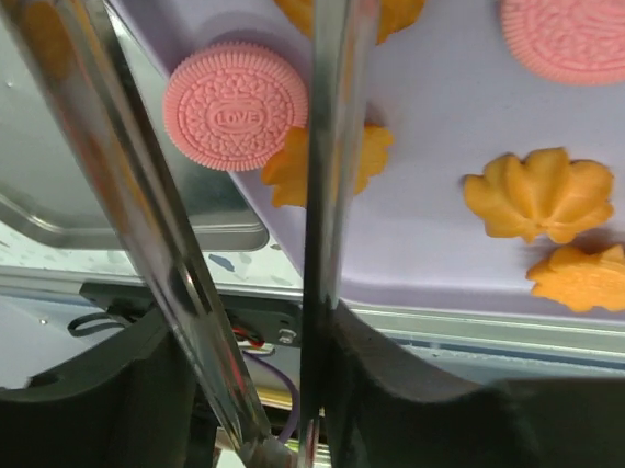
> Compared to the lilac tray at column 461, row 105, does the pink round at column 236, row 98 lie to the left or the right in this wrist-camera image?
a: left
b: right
a
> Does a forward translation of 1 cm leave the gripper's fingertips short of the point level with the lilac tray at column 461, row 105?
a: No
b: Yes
b
